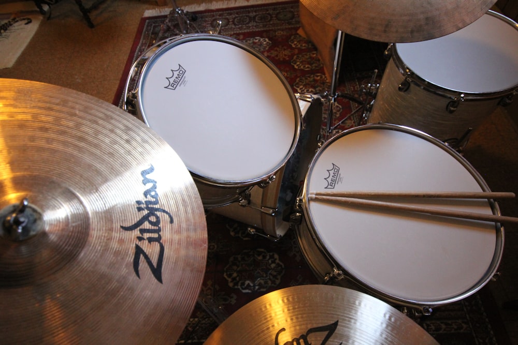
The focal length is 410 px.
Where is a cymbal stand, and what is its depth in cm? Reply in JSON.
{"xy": [336, 94], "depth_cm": 109.0}
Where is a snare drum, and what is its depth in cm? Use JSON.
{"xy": [398, 235], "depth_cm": 69.2}
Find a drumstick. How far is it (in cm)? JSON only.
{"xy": [419, 195], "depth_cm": 71.3}
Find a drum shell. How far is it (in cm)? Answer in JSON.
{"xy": [351, 281], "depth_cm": 66.1}
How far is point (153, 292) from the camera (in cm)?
53.3
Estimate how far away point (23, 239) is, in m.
0.50
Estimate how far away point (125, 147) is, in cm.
57.3
